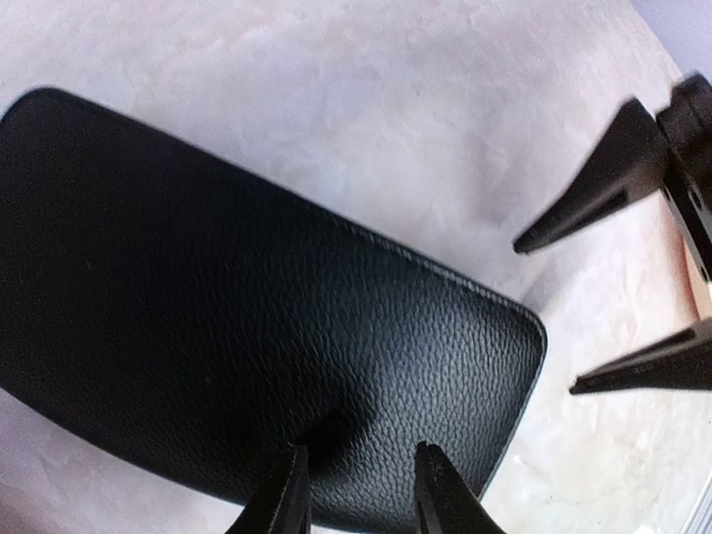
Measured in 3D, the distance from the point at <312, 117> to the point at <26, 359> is 0.154m.
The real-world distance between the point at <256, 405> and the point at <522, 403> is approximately 0.097m.
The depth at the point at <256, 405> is 0.118m.
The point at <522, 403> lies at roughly 0.135m from the camera.
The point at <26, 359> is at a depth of 0.104m.
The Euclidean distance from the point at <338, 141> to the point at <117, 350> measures 0.123m.
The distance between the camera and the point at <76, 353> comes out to 0.109m.
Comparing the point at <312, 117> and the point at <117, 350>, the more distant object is the point at <312, 117>.
